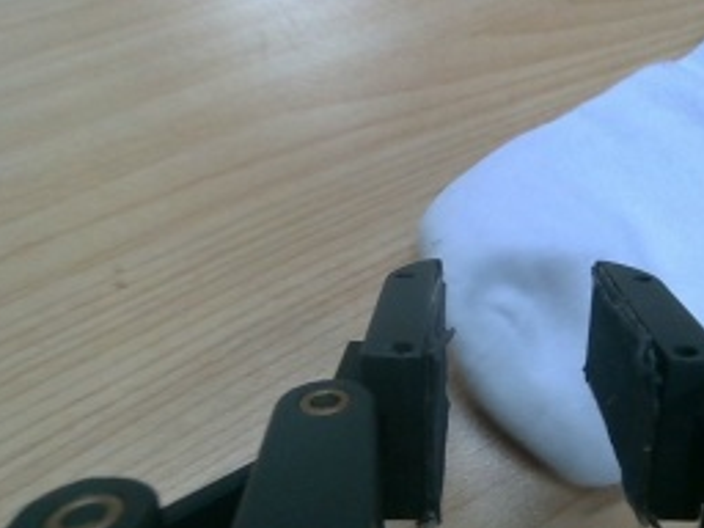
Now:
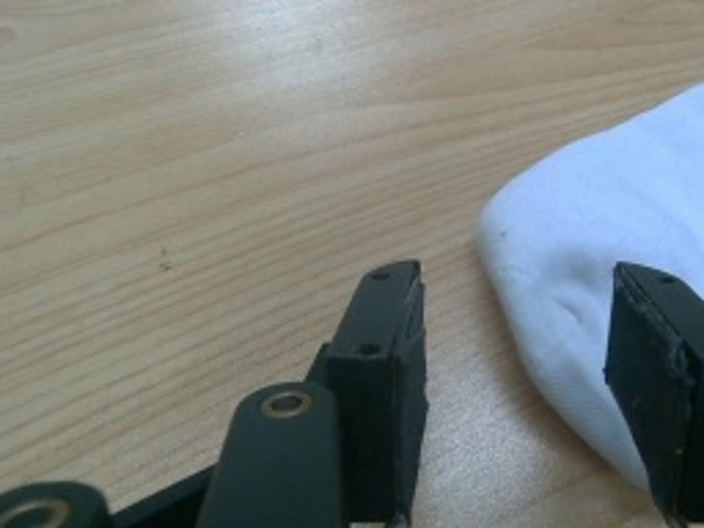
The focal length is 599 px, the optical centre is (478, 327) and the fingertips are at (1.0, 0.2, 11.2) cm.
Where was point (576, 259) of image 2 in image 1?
[510, 263]
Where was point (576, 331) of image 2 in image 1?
[508, 333]
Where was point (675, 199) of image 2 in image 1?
[617, 190]
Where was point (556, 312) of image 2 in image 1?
[489, 315]
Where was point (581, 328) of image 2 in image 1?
[514, 330]
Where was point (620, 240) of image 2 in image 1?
[557, 238]
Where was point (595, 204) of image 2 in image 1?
[534, 202]
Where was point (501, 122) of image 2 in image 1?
[447, 117]
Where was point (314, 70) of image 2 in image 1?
[260, 73]
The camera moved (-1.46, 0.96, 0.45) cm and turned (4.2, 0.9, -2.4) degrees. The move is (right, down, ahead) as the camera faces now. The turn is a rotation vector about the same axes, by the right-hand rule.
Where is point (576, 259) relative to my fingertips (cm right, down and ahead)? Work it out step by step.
Match in image 1: (510, 263)
Lens distortion: small
Without the rotation = (510, 263) rotated by (-4.2, -0.9, 2.4) degrees = (502, 308)
Shift in x = 502 - 576 = -74 px
Pixels from centre = 502 - 478 = 24 px
Depth = (focal length * move right - pixels from centre * move ahead) / shift = (599 * (-1.46) - 24 * 0.45) / (-74) = (-874.54 - 10.8) / (-74) = -885.34 / (-74) = 12.0 cm
Right of the camera = (x - centre x) * depth / focal length = (576 - 478) * 12.0 / 599 = 2.0 cm
Down from the camera = (y - centre y) * depth / focal length = (259 - 327) * 12.0 / 599 = -1.4 cm
From the fingertips = (right, down, depth) - fingertips = (2.0, -1.4, 12.0) - (1.0, 0.2, 11.2) = (1.0, -1.6, 0.8) cm
Between the fingers? maybe
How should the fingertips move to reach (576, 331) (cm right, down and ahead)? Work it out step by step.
Match in image 1: (508, 333)
Lens distortion: small
Without the rotation = (508, 333) rotated by (-4.2, -0.9, 2.4) degrees = (497, 378)
Shift in x = 497 - 576 = -79 px
Pixels from centre = 497 - 478 = 19 px
Depth = (focal length * move right - pixels from centre * move ahead) / shift = (599 * (-1.46) - 19 * 0.45) / (-79) = (-874.54 - 8.55) / (-79) = -883.09 / (-79) = 11.2 cm
Right of the camera = (x - centre x) * depth / focal length = (576 - 478) * 11.2 / 599 = 1.8 cm
Down from the camera = (y - centre y) * depth / focal length = (331 - 327) * 11.2 / 599 = 0.1 cm
From the fingertips = (right, down, depth) - fingertips = (1.8, 0.1, 11.2) - (1.0, 0.2, 11.2) = (0.8, -0.1, 0.0) cm
Between the fingers? yes
